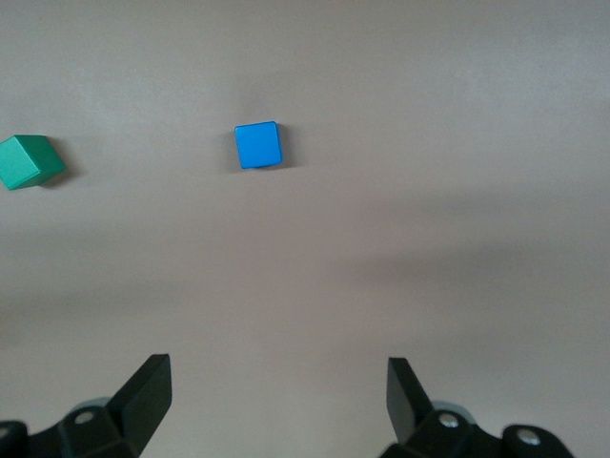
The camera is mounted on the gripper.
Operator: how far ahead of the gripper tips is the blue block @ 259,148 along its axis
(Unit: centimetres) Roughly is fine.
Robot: 28cm.
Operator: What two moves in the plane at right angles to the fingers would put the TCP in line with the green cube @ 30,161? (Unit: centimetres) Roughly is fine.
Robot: Left: 31cm / up: 11cm.
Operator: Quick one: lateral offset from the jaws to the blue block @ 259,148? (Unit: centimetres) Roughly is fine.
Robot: Left: 4cm.
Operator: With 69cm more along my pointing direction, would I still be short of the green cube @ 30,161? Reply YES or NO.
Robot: NO.
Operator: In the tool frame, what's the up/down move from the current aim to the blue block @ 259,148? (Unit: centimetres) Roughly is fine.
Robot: Up: 12cm.
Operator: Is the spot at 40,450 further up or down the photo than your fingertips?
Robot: Down.
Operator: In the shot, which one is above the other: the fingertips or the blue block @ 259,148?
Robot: The blue block @ 259,148.
